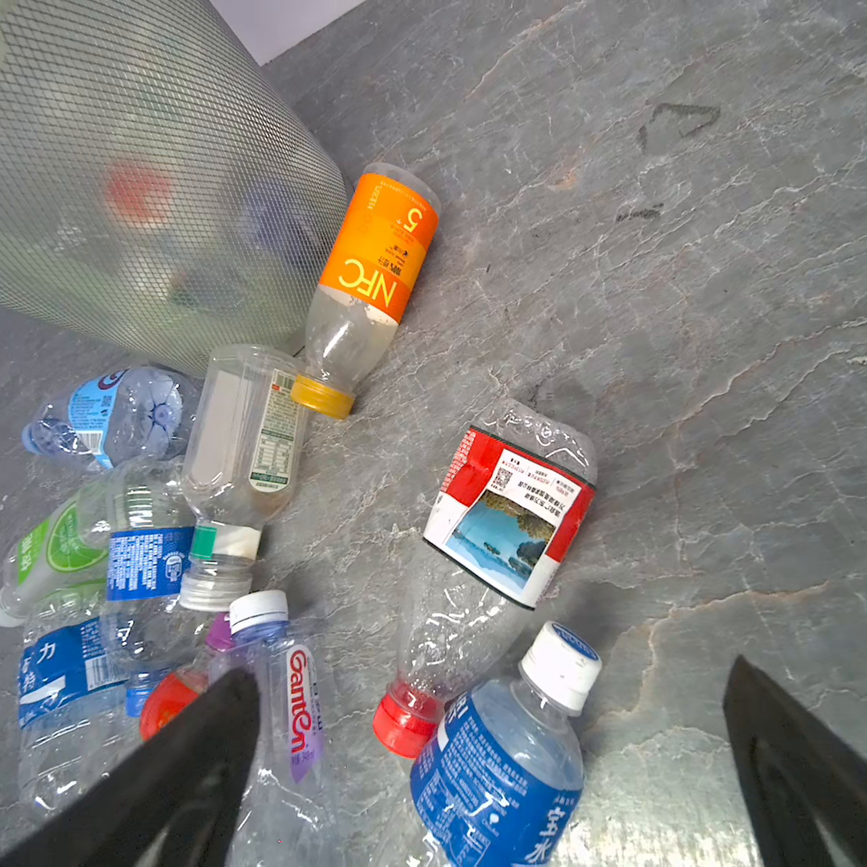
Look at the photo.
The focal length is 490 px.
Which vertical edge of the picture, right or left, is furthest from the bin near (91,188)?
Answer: Right
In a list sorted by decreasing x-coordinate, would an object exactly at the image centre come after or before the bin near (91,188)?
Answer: Before
